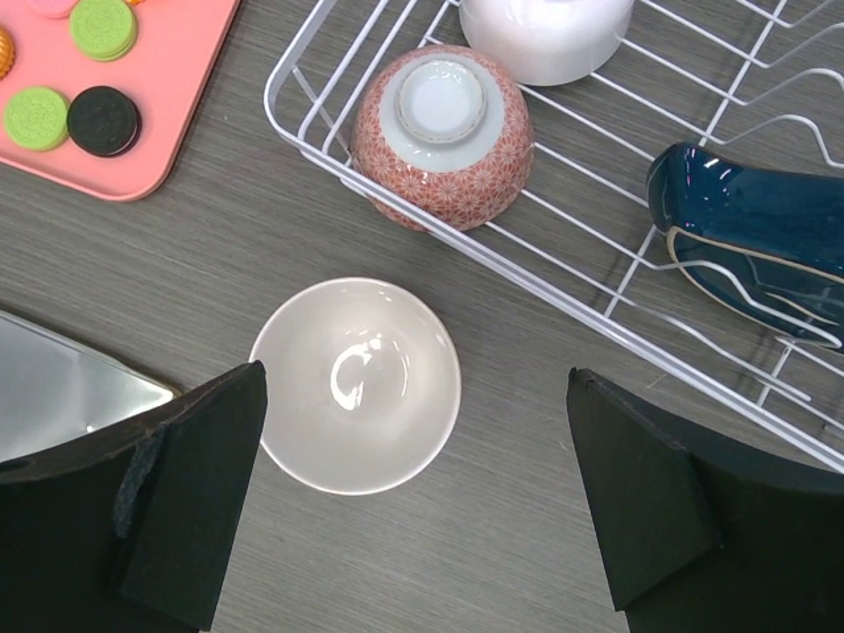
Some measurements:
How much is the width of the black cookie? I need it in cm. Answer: 5.0 cm.
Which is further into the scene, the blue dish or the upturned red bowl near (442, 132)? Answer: The upturned red bowl.
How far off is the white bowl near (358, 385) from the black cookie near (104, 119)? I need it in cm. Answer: 24.6 cm.
